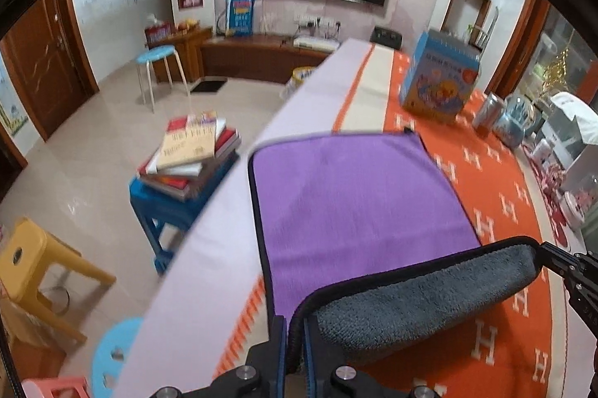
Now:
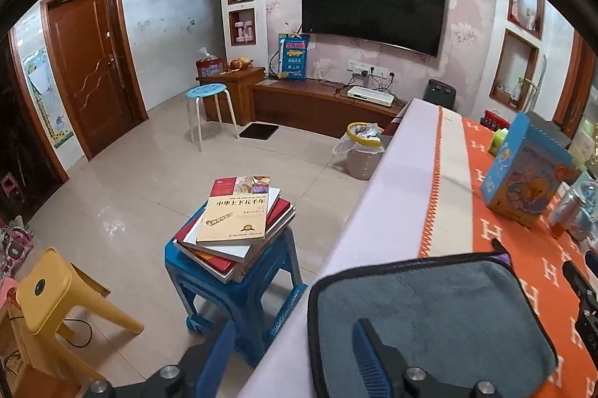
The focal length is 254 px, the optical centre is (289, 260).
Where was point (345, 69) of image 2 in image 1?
[291, 21]
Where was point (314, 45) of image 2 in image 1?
[260, 2]
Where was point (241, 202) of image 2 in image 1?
[192, 133]
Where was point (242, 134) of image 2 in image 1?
[192, 91]
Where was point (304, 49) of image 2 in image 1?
[251, 6]
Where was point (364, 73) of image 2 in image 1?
[310, 25]
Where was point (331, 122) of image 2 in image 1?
[277, 71]
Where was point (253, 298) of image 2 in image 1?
hidden
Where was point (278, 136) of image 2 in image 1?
[227, 89]
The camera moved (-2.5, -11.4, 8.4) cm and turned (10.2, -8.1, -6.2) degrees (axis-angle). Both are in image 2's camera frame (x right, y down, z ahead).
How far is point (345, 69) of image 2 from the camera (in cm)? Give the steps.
In image 1: (291, 21)
Lens distortion: too large to triangulate
Depth ≈ 165.2 cm
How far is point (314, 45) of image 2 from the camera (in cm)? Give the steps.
In image 1: (260, 2)
Lens distortion: too large to triangulate
Depth ≈ 159.0 cm
